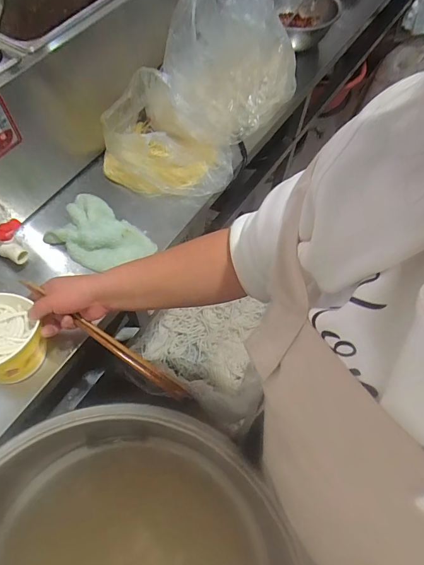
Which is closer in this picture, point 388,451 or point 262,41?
point 388,451

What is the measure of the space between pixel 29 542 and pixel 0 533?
0.151 ft

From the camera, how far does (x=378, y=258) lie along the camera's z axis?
8.08 inches

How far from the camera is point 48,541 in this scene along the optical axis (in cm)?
55.3

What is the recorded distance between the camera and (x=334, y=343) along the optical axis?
23.0cm

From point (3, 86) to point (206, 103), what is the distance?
1.116 ft

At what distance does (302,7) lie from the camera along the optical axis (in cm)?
92.1

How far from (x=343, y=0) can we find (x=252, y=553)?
1104mm

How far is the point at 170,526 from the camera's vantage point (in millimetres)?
579

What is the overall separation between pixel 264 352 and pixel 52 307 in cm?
30.2

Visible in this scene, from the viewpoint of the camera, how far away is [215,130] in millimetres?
713

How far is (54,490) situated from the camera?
0.579 metres

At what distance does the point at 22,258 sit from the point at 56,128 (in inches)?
10.71

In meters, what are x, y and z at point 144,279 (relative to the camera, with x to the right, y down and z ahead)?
(-0.083, -0.003, 0.450)

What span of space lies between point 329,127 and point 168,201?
1147mm

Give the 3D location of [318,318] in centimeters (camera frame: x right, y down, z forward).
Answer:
(6.8, 2.4, 24.2)

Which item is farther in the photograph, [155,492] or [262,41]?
[262,41]

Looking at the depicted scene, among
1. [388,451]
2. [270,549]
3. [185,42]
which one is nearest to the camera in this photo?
[388,451]

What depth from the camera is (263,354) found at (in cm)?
29.4

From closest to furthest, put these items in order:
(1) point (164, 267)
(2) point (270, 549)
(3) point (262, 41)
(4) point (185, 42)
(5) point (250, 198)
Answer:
(1) point (164, 267), (2) point (270, 549), (4) point (185, 42), (3) point (262, 41), (5) point (250, 198)

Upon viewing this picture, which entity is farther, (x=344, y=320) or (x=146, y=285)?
(x=146, y=285)

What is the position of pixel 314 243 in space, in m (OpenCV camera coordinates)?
(0.063, -0.023, 0.232)

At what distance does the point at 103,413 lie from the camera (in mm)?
496
